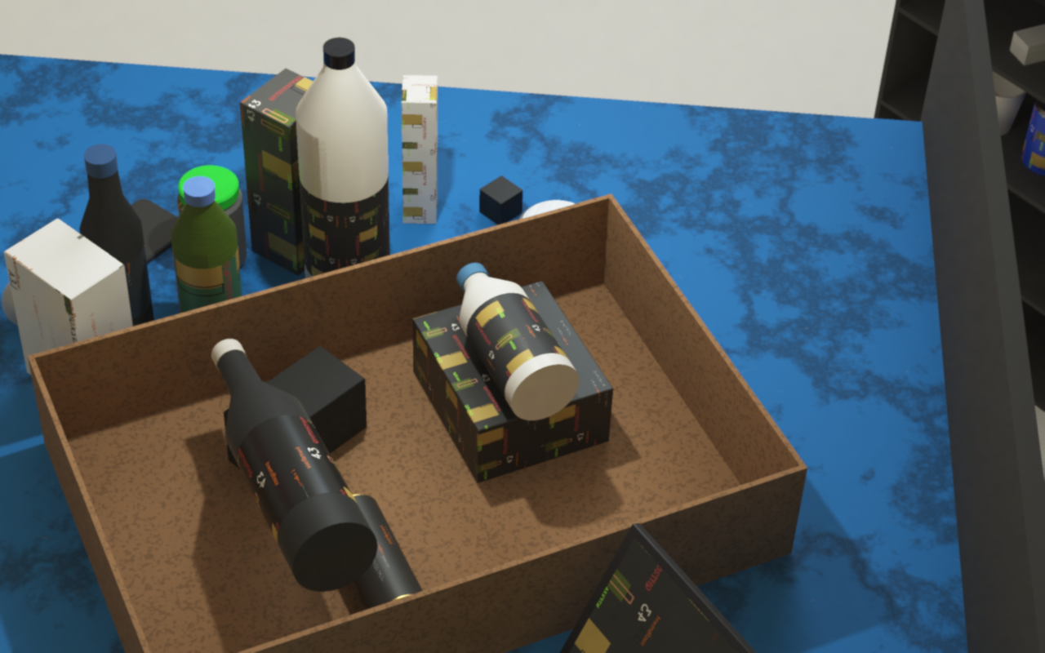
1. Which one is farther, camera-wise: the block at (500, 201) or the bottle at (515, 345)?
block
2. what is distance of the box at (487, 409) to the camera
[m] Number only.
1.97
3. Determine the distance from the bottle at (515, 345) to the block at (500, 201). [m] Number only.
0.35
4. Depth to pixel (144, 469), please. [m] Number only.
2.01
